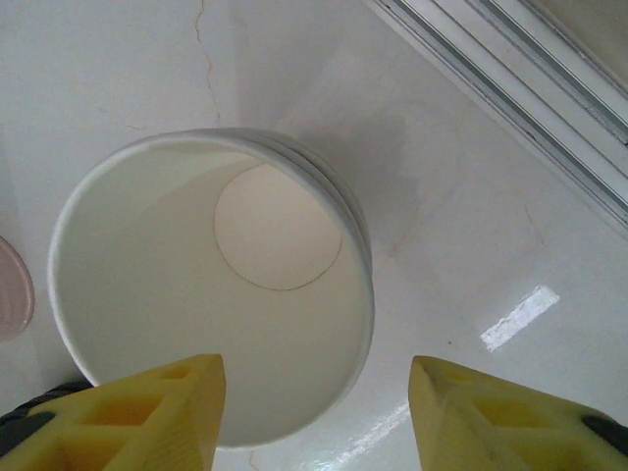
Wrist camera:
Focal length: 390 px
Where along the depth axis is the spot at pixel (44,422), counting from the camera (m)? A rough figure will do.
Looking through the camera, the spot at pixel (44,422) is about 0.06 metres away.
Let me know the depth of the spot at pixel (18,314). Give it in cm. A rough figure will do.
The estimated depth of the spot at pixel (18,314) from the camera is 27 centimetres.
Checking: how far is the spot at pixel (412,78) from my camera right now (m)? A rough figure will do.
The spot at pixel (412,78) appears at a camera distance of 0.20 metres.
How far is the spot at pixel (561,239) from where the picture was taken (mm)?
The z-distance from the camera to the spot at pixel (561,239) is 206 millimetres.
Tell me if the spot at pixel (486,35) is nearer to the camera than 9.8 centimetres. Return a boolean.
false
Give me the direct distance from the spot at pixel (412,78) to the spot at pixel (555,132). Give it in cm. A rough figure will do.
Taking depth into account, the spot at pixel (412,78) and the spot at pixel (555,132) are 8 centimetres apart.
